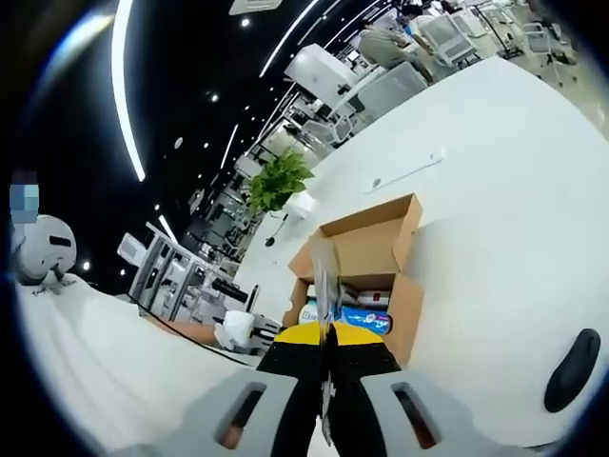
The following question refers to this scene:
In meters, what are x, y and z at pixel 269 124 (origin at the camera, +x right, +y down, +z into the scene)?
(-1.436, -3.107, 4.986)

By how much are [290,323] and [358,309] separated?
0.20m

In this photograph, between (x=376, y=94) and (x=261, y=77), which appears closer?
(x=376, y=94)

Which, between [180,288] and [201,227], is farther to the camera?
[201,227]

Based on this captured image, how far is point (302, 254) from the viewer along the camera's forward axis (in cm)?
52.3

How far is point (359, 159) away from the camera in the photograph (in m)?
0.86

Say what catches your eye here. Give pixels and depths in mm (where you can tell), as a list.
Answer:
- box (366, 252): 375 mm
- clear plastic packet (326, 286)
- white table (495, 219)
- potted plant (281, 181): 876 mm

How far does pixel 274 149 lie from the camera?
16.035ft

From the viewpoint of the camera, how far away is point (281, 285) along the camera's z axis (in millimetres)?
799

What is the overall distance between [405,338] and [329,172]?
1.00 m

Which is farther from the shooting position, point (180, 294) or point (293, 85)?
point (293, 85)

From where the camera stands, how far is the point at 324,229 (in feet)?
1.86

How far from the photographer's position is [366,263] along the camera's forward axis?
34.7 centimetres

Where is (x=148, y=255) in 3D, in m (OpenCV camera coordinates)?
(-1.958, 0.255, 1.660)

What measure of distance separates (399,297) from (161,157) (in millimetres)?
3629

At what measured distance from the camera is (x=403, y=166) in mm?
554

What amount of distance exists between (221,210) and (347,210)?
5524mm

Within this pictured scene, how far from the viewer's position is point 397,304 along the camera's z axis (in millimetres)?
245
